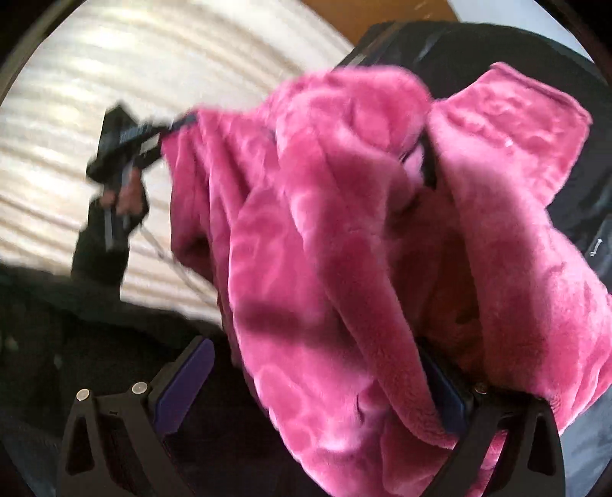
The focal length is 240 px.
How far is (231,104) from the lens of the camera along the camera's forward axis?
2.584ft

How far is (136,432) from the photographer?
0.04 metres

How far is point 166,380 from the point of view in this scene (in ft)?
0.23

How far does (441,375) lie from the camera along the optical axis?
0.07 metres

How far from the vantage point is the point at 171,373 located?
76mm

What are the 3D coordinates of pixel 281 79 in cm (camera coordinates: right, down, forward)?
(-10.8, -78.4, 74.8)

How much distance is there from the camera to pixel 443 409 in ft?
0.22

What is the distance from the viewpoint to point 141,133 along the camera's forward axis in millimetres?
225

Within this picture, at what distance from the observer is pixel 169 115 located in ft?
2.38

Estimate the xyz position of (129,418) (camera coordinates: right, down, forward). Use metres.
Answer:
(-0.054, 0.045, 0.045)

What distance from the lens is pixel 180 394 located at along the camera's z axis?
7.5 centimetres
